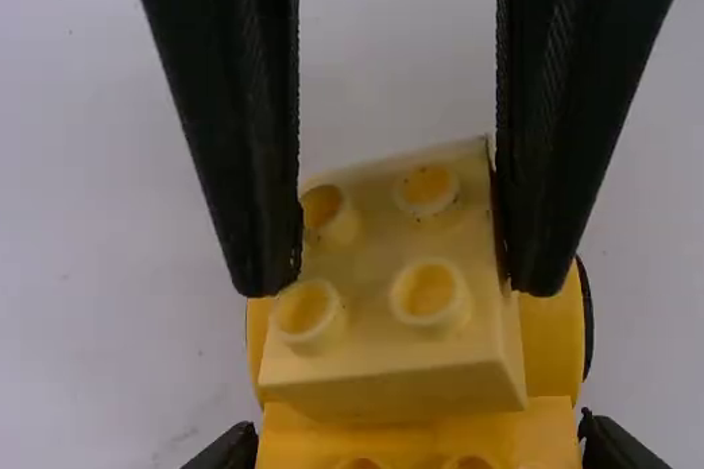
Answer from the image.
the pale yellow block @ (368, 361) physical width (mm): 31
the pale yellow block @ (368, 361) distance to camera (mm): 68
